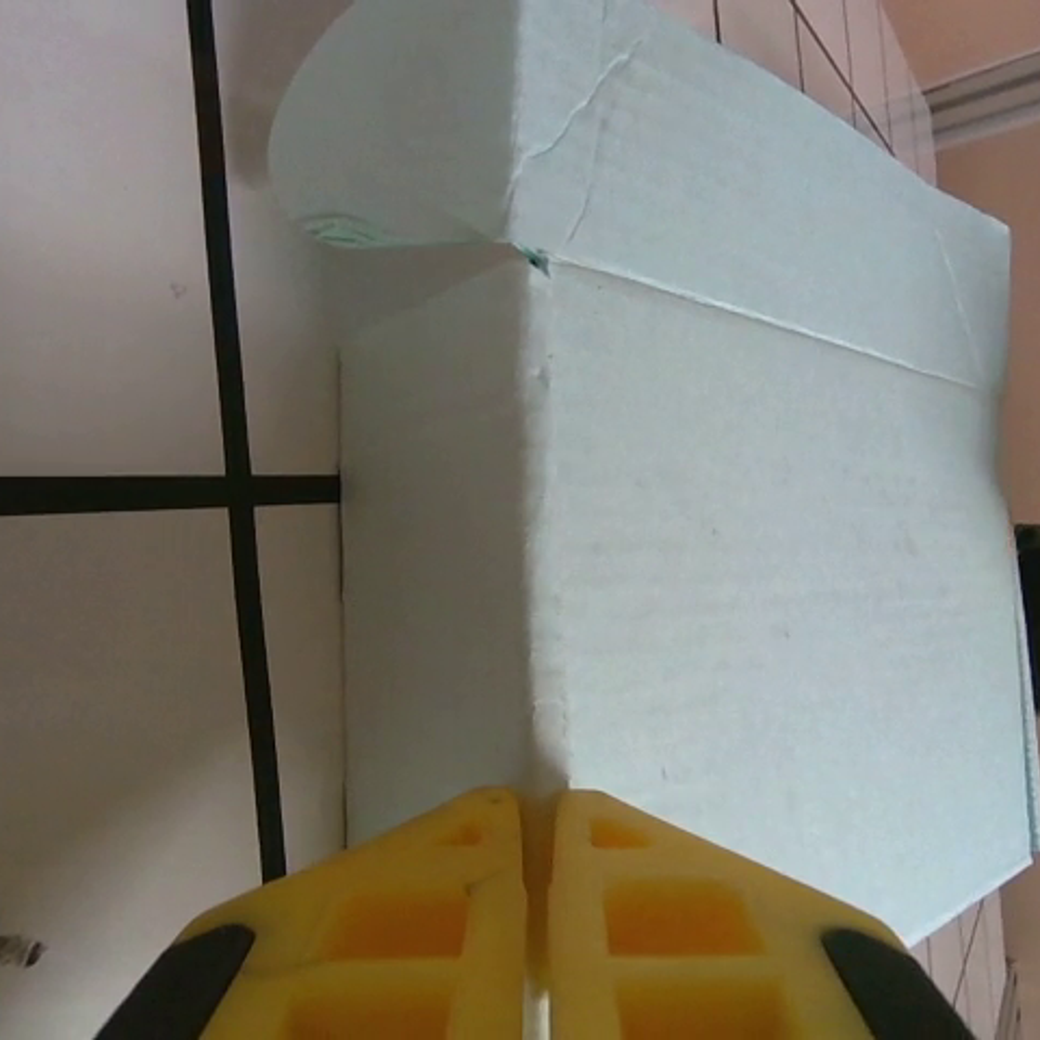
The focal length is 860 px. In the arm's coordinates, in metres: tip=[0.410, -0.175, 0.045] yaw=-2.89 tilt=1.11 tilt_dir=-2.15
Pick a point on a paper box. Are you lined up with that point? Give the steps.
Paper box: at (679, 553)
Where the gripper would land if lowered vertically: (300, 809)
Gap right in the picture ≈ 0.024 m
Gap up in the picture ≈ 0.034 m
Picture right, in the arm's axes = (cos(yaw), sin(yaw)) = (cos(-2.89), sin(-2.89)) = (-0.969, -0.249)
Picture up, in the arm's axes = (-sin(yaw), cos(yaw)) = (0.249, -0.969)
Move = gap right × picture right + gap up × picture up = 0.024 × (-0.969, -0.249) + 0.034 × (0.249, -0.969) = (-0.015, -0.039) m
Target = tip + move = (0.410, -0.175) + (-0.015, -0.039) = (0.395, -0.214) m
Length of the move = √((-0.015)² + (-0.039)²) = 0.042 m
Lined up (within 0.02 m)? 0.042 ≥ 0.02, so no
